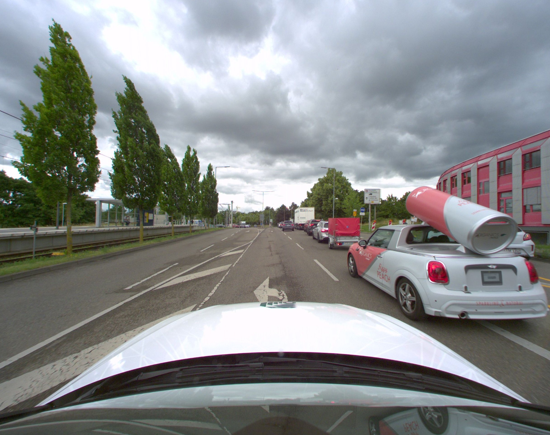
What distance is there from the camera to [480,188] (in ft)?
73.0

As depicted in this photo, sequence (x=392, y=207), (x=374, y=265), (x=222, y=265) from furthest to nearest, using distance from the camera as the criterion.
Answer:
(x=392, y=207) > (x=222, y=265) > (x=374, y=265)

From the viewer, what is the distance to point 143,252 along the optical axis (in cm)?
1062

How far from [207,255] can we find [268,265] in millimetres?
3476

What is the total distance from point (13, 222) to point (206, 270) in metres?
46.9

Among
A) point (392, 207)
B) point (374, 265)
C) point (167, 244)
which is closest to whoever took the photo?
point (374, 265)

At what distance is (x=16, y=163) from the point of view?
8381mm

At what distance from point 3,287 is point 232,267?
539cm

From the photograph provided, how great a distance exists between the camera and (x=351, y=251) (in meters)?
5.87

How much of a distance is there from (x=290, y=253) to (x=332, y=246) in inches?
102

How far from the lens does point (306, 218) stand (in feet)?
116

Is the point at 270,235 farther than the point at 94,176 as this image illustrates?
Yes

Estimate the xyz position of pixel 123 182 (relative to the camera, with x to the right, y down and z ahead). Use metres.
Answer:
(-9.32, -2.09, 13.48)

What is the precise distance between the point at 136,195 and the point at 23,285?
10700mm

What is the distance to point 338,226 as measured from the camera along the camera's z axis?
1068 centimetres

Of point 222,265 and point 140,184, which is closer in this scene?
point 222,265

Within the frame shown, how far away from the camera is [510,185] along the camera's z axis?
19130 millimetres

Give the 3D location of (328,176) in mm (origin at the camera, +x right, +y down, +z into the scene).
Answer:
(11146, -8479, 46081)

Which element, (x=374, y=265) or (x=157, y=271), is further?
(x=157, y=271)

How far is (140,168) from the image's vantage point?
44.6 feet

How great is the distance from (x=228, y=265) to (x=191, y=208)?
63.0 feet

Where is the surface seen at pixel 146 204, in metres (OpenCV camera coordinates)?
(-8.59, -0.85, 14.63)

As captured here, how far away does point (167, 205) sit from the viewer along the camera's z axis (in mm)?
19276
